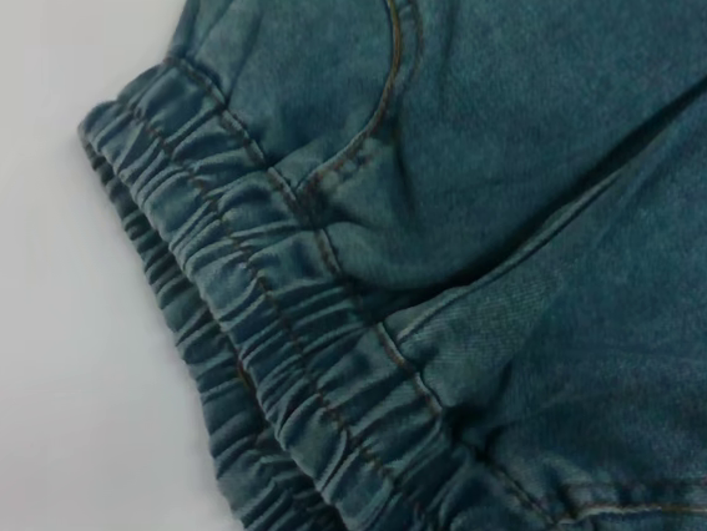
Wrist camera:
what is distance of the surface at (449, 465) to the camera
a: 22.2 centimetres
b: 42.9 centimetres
a

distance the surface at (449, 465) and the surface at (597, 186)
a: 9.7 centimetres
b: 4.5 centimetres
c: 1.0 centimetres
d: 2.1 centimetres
a

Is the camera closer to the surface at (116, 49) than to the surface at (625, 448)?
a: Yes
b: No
b

